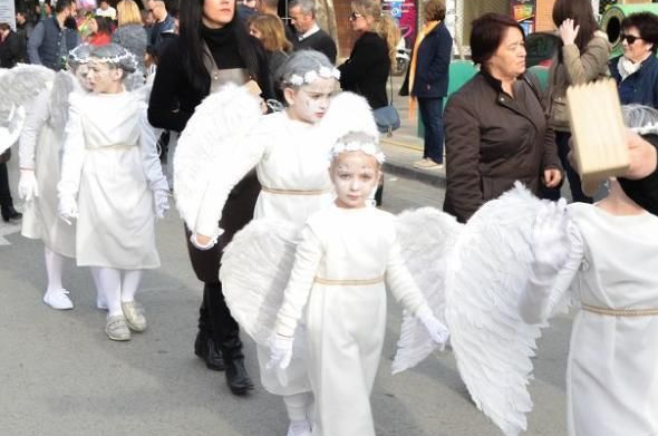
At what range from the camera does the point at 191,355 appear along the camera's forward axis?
214 inches

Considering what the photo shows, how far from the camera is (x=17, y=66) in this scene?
22.9ft

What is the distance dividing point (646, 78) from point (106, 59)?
3383 mm

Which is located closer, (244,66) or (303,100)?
(303,100)

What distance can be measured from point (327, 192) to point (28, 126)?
266cm

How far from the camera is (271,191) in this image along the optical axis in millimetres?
4145

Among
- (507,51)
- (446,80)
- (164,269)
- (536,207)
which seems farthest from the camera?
(446,80)

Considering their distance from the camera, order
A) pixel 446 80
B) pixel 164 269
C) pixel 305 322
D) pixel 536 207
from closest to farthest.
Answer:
pixel 536 207
pixel 305 322
pixel 164 269
pixel 446 80

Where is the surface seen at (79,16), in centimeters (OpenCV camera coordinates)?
(-334, -271, 1361)

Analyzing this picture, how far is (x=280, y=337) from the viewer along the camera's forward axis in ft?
11.3

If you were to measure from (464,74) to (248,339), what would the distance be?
6607 mm

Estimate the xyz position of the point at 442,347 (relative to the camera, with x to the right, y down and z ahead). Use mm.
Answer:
(401, 458, 3461)

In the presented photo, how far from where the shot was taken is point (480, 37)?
4547mm

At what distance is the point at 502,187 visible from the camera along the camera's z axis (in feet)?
15.3

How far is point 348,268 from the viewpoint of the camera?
348 centimetres

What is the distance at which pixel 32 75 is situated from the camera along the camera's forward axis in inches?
269

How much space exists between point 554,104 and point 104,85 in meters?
2.88

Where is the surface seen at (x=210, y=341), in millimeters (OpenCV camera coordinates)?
(-623, 652, 5223)

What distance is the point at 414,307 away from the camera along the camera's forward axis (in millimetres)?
3520

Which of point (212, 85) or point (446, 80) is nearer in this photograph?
point (212, 85)

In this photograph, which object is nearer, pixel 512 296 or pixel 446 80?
pixel 512 296

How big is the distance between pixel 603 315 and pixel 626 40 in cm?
405

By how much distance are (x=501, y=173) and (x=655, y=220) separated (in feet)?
6.33
